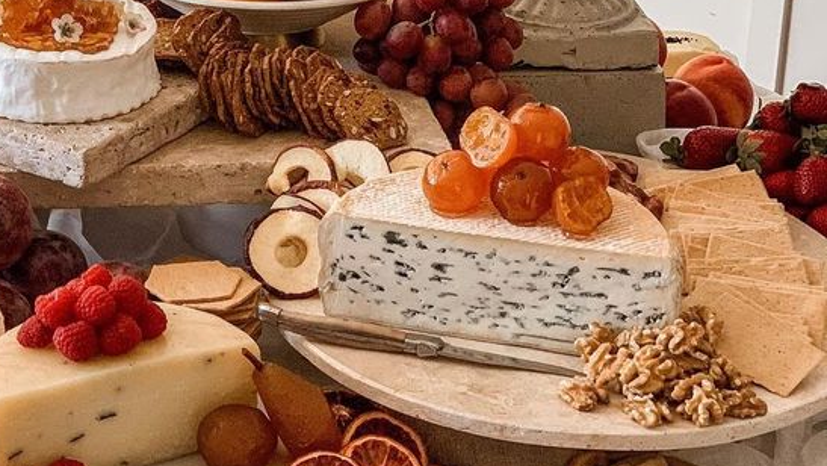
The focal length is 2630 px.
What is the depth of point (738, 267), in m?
1.926
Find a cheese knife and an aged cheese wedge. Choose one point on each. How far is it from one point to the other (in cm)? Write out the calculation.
Cheese knife: at (419, 344), depth: about 183.8 cm
Aged cheese wedge: at (490, 268), depth: about 183.9 cm
Offset across the image: about 7.2 cm
Depth offset = 183.9 - 183.8 = 0.1 cm
Total distance = sqrt(offset across the image^2 + depth offset^2) = sqrt(7.2^2 + 0.1^2) = 7.2 cm
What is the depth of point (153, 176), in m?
2.038
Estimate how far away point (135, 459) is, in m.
1.819
